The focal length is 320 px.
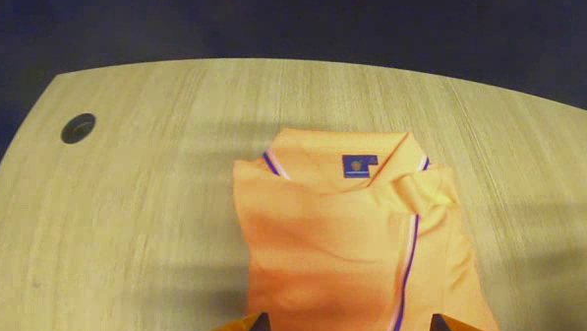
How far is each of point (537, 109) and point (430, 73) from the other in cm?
22.5

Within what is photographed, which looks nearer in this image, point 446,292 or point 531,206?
point 446,292

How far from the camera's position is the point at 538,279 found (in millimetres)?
252

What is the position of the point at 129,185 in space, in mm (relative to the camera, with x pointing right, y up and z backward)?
(-191, -21, -329)

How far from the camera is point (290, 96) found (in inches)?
16.58

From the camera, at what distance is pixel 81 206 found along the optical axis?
0.310m

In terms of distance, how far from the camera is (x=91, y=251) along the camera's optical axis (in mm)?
277

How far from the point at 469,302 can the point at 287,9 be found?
0.440 m

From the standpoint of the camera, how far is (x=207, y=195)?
322 mm

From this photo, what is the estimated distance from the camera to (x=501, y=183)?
0.337m

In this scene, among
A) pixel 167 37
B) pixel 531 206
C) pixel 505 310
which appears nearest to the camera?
pixel 505 310

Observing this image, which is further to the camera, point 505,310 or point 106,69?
point 106,69

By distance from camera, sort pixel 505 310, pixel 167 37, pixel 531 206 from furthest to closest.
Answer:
1. pixel 167 37
2. pixel 531 206
3. pixel 505 310

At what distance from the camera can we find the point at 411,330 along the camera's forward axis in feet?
0.731

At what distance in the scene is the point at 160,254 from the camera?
0.279 meters

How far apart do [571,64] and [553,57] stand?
0.175 ft

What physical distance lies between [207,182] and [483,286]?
1.036 feet

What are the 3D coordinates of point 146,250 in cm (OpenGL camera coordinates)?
(-15.0, -9.0, -28.1)

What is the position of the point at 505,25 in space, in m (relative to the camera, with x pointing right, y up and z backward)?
(0.271, 0.229, -0.315)

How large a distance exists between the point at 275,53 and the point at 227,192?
25.6 centimetres

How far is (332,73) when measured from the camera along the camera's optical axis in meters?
0.454

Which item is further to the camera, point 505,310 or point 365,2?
point 365,2

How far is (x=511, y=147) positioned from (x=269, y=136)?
34.2 centimetres
